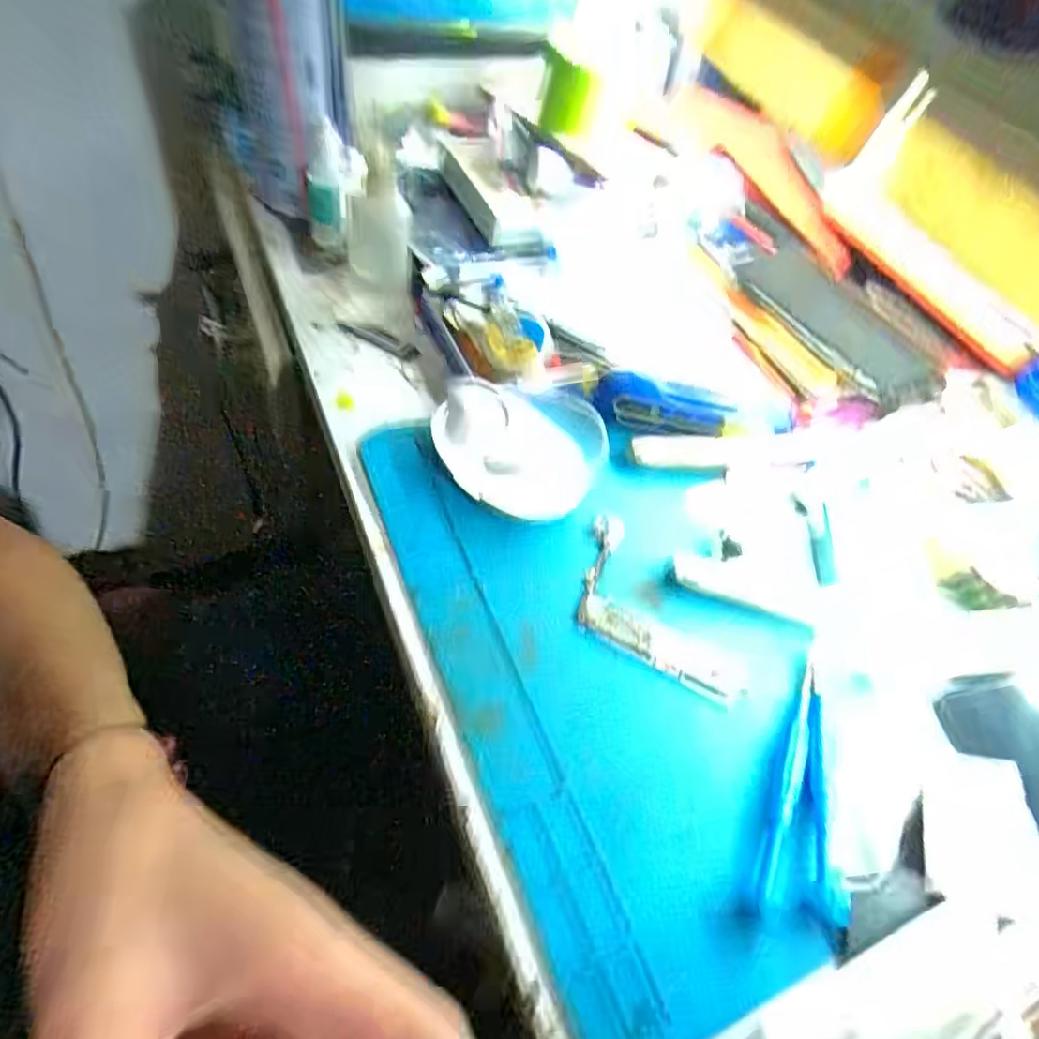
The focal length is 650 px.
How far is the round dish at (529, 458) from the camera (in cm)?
35.7
